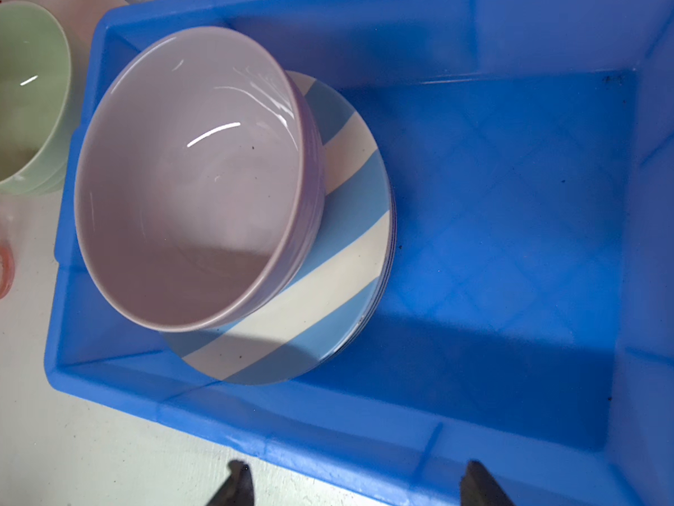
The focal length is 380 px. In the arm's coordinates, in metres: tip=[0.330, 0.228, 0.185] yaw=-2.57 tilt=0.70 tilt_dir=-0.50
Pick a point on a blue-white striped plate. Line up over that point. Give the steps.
Blue-white striped plate: pixel (269, 347)
Where the gripper would land: (447, 383)
Error right in the picture: about -0.110 m
Error up in the picture: about 0.021 m
Picture right, in the arm's axes = (cos(yaw), sin(yaw)) = (cos(-2.57), sin(-2.57)) = (-0.841, -0.541)
Picture up, in the arm's axes = (-sin(yaw), cos(yaw)) = (0.541, -0.841)
Move = error right * picture right + error up * picture up = -0.110 * (-0.841, -0.541) + 0.021 * (0.541, -0.841) = (0.104, 0.042) m
Target = tip + move = (0.330, 0.228) + (0.104, 0.042) = (0.434, 0.270) m
Distance to move = sqrt(0.104^2 + 0.042^2) = 0.112 m
Lined up already (within 0.02 m)? 0.112 >= 0.02, so no
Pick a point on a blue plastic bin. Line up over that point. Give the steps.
Blue plastic bin: pixel (549, 71)
Where the gripper would land: (447, 383)
Error right in the picture: about 0.072 m
Error up in the picture: about 0.183 m
Picture right, in the arm's axes = (cos(yaw), sin(yaw)) = (cos(-2.57), sin(-2.57)) = (-0.841, -0.541)
Picture up, in the arm's axes = (-sin(yaw), cos(yaw)) = (0.541, -0.841)
Move = error right * picture right + error up * picture up = 0.072 * (-0.841, -0.541) + 0.183 * (0.541, -0.841) = (0.038, -0.193) m
Target = tip + move = (0.330, 0.228) + (0.038, -0.193) = (0.368, 0.035) m
Distance to move = sqrt(0.038^2 + (-0.193)^2) = 0.197 m
Lined up already (within 0.02 m)? 0.197 >= 0.02, so no
